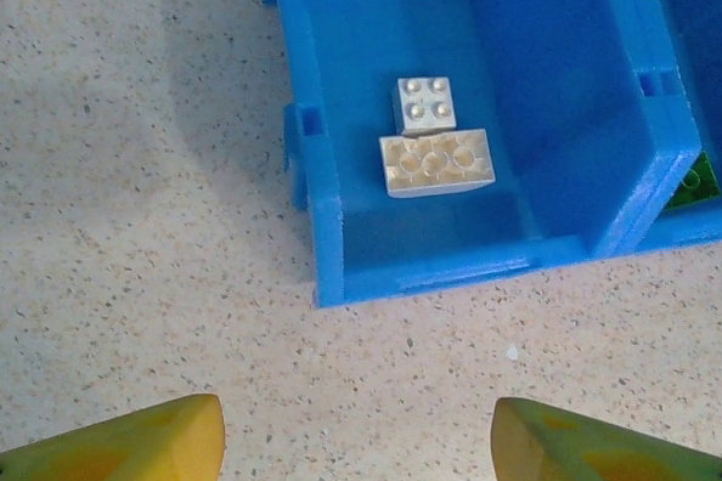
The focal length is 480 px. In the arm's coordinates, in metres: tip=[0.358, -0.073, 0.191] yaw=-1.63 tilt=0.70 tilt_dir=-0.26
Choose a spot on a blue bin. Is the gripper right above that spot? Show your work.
Blue bin: pixel (326, 262)
Going straight down, the gripper lands at: (306, 373)
Error right in the picture ~ 0.002 m
Error up in the picture ~ 0.048 m
Picture right, in the arm's axes = (cos(yaw), sin(yaw)) = (cos(-1.63), sin(-1.63)) = (-0.059, -0.998)
Picture up, in the arm's axes = (-sin(yaw), cos(yaw)) = (0.998, -0.059)
Move = error right * picture right + error up * picture up = 0.002 * (-0.059, -0.998) + 0.048 * (0.998, -0.059) = (0.048, -0.005) m
Goal = tip + move = (0.358, -0.073) + (0.048, -0.005) = (0.406, -0.078) m
Distance to move = sqrt(0.048**2 + (-0.005)**2) = 0.048 m
Lined up (within 0.02 m)? 0.048 >= 0.02, so no
